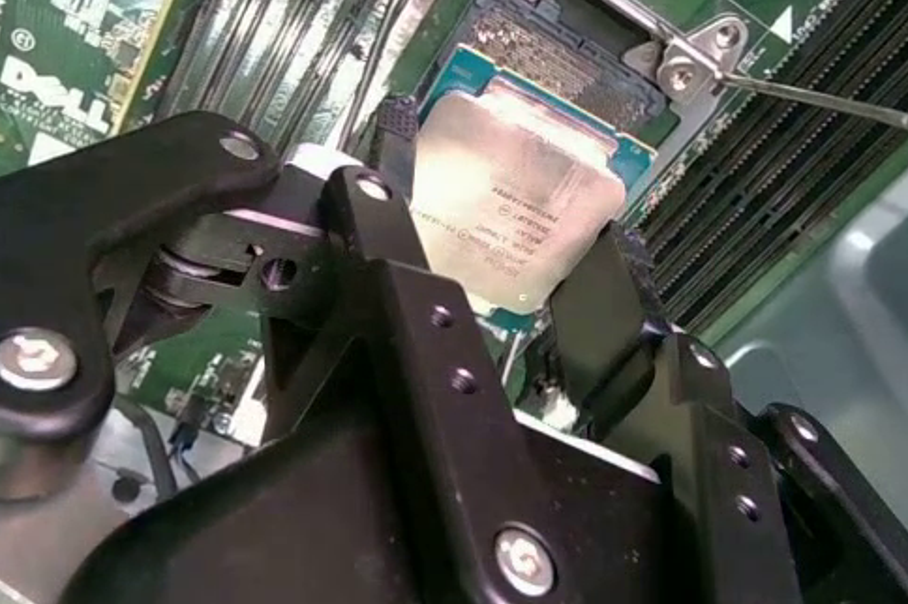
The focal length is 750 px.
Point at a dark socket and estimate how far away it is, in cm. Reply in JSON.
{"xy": [558, 34], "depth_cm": 16.7}
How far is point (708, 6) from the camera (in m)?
0.166
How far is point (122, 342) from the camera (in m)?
0.093
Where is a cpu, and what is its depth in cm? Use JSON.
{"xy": [524, 207], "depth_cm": 14.6}
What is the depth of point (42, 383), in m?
0.060
